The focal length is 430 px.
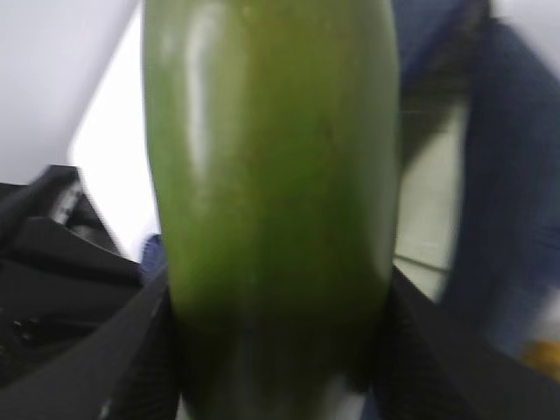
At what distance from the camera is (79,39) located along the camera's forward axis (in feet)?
2.239

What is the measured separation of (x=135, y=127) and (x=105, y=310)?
0.471 m

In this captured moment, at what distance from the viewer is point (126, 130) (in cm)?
64.7

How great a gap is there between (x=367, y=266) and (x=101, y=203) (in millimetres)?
650

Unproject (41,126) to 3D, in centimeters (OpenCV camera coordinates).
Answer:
(-41.7, -11.8, 75.2)

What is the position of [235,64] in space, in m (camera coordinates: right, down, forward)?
(-0.007, -0.020, 0.066)

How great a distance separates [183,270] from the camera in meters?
0.083

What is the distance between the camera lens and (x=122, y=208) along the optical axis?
625 millimetres

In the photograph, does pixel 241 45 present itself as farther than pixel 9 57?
No

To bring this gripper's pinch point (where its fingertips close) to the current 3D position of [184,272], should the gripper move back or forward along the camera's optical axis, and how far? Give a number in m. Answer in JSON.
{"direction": "back", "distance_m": 0.038}

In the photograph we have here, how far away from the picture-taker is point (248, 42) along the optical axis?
0.214 feet

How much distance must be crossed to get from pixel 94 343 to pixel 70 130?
806 mm

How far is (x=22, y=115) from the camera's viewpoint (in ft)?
2.362

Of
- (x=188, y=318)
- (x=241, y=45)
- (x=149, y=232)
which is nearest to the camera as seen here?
(x=241, y=45)

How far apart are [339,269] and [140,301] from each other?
0.142ft

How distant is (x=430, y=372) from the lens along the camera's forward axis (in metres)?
0.071

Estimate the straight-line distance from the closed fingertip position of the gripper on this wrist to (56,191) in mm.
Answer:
196

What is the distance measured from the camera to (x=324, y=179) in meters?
0.073

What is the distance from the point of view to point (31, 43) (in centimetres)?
64.6

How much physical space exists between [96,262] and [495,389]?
0.657ft

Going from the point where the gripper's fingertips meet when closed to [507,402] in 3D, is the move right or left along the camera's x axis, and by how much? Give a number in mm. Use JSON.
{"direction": "right", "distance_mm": 32}

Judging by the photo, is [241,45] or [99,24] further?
[99,24]

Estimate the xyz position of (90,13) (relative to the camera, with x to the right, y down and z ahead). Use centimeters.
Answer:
(-29.4, -27.7, 66.5)

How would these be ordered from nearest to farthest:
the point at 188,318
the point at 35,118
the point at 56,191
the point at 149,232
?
the point at 188,318 → the point at 56,191 → the point at 149,232 → the point at 35,118

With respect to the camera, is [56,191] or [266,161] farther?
[56,191]

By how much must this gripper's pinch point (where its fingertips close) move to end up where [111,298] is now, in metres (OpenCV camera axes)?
(-0.082, 0.026, 0.090)

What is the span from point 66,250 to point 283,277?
0.177 m
